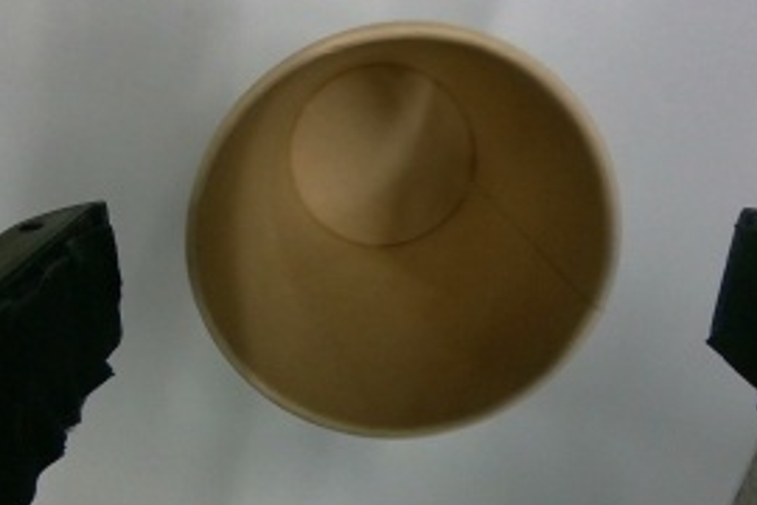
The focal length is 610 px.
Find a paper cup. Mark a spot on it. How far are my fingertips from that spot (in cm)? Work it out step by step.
Where the fingertips would meet: at (410, 245), depth ≈ 11.4 cm
Paper cup: at (402, 228), depth ≈ 18.3 cm
Forward = object depth - fingertip depth = 18.3 - 11.4 = 6.9 cm
Right of the fingertips ≈ 0.3 cm
Down from the fingertips ≈ -0.1 cm
Total distance = √(forward² + right² + down²) = √(6.9² + 0.3² + (-0.1)²) = 6.9 cm
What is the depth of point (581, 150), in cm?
10.1
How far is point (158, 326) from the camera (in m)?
0.19
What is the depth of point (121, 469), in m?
0.21
